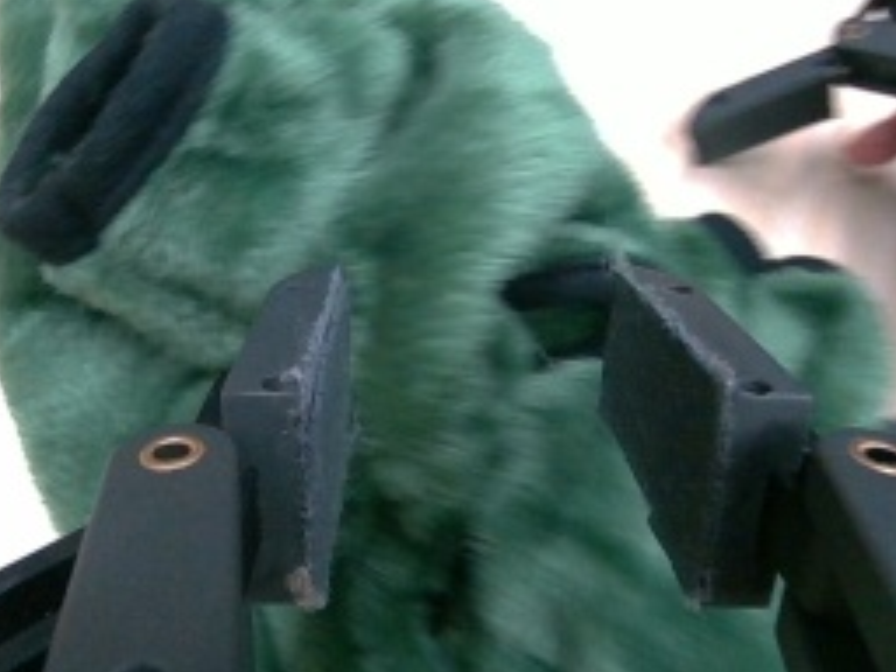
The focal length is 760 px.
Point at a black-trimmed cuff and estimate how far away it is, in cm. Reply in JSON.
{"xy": [106, 124], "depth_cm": 11.2}
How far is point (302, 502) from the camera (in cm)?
7.4
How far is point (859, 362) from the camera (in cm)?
16.5
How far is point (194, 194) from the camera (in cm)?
12.2
